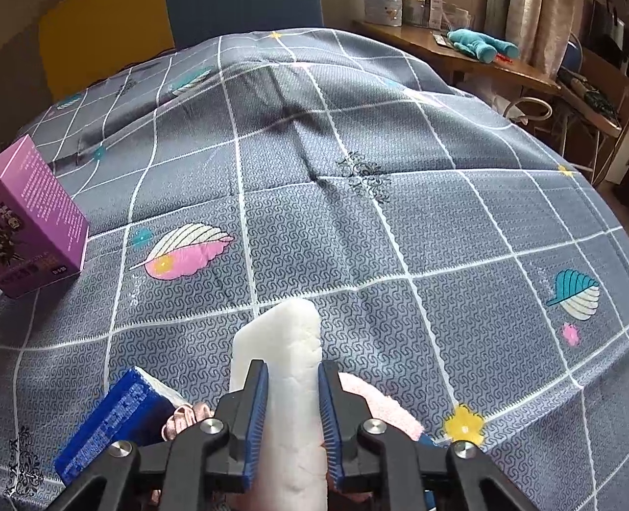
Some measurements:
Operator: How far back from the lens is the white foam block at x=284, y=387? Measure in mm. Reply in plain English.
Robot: From where the picture was taken, the white foam block at x=284, y=387 is about 106 millimeters away.
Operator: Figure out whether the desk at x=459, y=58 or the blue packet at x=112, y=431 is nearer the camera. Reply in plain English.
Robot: Weighing the blue packet at x=112, y=431 against the desk at x=459, y=58 for camera distance, the nearer is the blue packet.
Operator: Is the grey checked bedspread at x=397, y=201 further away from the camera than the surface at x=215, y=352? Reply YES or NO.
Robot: YES
